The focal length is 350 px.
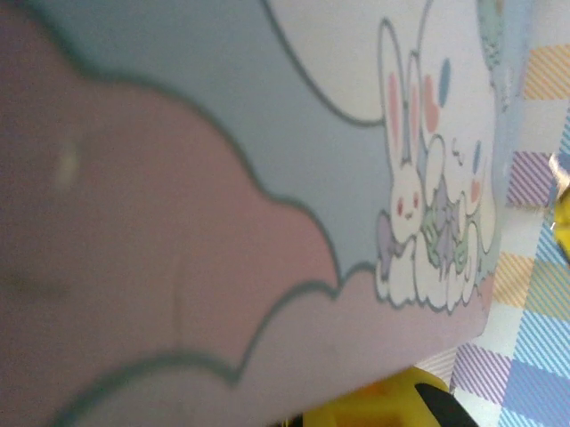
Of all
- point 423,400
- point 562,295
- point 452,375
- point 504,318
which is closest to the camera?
point 423,400

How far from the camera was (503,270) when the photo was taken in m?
0.603

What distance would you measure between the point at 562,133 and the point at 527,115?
0.197 ft

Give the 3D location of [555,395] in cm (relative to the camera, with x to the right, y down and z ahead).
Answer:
(44.0, 28.9, 55.4)

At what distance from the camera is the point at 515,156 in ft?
1.962

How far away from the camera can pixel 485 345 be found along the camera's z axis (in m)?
0.615

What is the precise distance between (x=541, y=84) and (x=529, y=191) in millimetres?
180

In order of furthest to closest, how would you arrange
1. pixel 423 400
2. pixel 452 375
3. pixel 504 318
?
pixel 452 375, pixel 504 318, pixel 423 400

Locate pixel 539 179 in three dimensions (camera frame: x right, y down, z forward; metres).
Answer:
(0.432, -0.059, 0.576)

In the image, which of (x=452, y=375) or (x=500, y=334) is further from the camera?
(x=452, y=375)

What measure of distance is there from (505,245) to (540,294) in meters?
0.092

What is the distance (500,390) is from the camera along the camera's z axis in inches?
23.58

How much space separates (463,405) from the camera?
2.079 ft

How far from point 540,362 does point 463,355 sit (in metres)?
0.114

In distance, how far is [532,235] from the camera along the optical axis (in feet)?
1.902

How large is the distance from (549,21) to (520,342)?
0.539 m

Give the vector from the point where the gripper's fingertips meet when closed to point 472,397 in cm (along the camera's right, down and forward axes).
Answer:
(34.7, 29.5, 53.2)

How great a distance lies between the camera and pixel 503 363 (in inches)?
23.53

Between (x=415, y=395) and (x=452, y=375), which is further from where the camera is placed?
(x=452, y=375)

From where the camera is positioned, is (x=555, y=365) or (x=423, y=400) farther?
(x=555, y=365)

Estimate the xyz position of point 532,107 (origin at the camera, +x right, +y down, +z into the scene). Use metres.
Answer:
(0.428, -0.182, 0.586)

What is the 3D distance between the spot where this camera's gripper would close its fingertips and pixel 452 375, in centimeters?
69.4

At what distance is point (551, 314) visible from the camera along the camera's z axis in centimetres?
56.0

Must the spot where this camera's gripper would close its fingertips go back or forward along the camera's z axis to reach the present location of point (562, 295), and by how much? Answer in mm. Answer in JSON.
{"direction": "forward", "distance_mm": 460}

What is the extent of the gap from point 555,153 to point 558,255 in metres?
0.167

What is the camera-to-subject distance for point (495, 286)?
0.609 metres
